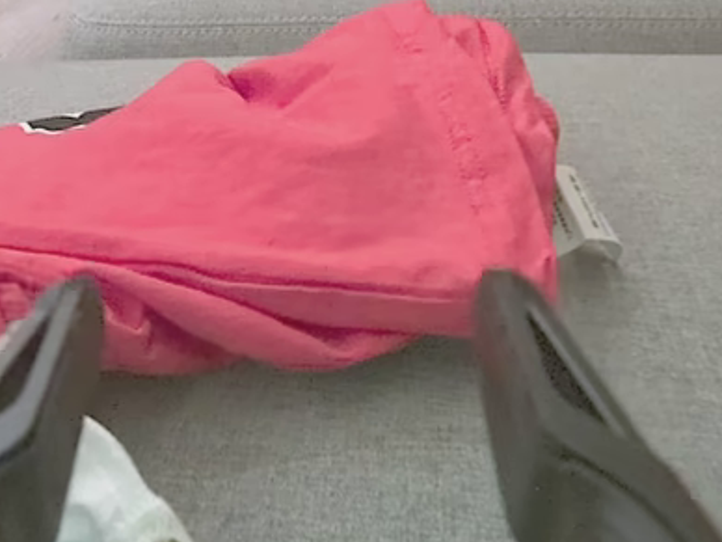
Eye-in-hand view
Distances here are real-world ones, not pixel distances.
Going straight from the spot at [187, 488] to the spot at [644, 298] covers 14.2 cm.
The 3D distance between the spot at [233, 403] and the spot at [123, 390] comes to 3.0 cm.
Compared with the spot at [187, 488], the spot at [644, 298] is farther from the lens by 5.7 cm.
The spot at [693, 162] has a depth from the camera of 34.3 cm.
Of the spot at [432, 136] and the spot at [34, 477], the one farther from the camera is the spot at [432, 136].
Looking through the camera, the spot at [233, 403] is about 23.7 cm away.
